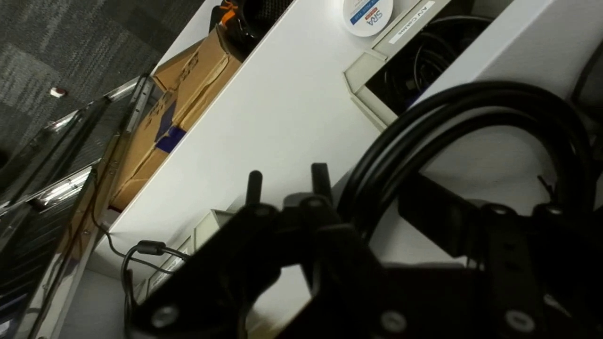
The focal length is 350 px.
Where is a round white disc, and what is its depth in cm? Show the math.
Pixel: (370, 16)
Edges: (344, 18), (390, 18)
Span in the image = 390 - 344 = 46 px
Actual span: about 5.5 cm
Depth = focal length * actual span / span in the image = 350 * 5.5 / 46 = 41.8 cm
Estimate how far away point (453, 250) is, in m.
0.105
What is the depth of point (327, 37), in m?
0.426
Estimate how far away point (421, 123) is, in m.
0.137
